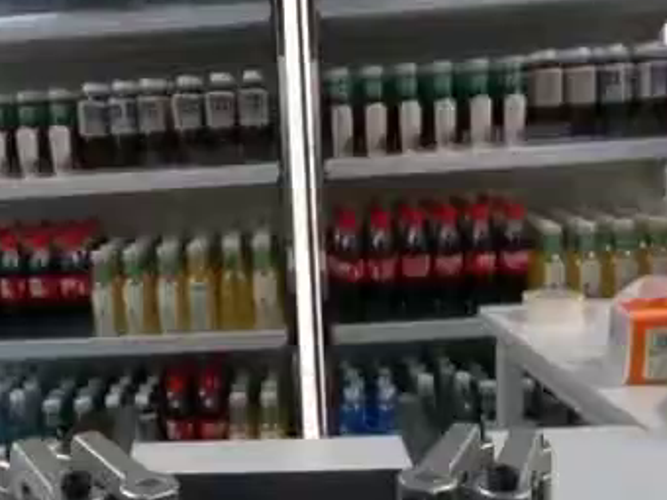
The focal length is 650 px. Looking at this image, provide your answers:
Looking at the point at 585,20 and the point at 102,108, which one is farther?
the point at 585,20

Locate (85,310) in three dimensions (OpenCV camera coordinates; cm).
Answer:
(-57.2, 13.9, 143.5)

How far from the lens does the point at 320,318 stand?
1.306 m

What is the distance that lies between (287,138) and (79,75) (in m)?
0.736

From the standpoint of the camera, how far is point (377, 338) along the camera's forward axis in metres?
1.394

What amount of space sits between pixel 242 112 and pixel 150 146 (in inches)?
8.53

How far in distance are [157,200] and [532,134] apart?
0.916 m

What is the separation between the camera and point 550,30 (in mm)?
1674

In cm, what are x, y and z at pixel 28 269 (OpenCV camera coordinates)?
(-68.5, 4.3, 138.6)

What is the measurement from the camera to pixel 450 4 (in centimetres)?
140.2

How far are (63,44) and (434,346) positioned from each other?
43.93 inches

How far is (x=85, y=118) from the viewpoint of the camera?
138.9cm

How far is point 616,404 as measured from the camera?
2.551ft

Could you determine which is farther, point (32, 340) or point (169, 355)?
point (169, 355)

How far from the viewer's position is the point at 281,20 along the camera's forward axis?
4.108 feet

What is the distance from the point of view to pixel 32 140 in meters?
1.380

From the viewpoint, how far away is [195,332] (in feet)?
4.583

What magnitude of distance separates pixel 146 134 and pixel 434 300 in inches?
28.87

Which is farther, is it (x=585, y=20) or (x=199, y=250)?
(x=585, y=20)

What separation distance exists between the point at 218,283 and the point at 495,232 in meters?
0.608

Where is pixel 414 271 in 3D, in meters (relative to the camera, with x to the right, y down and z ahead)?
(0.169, 0.048, 1.429)
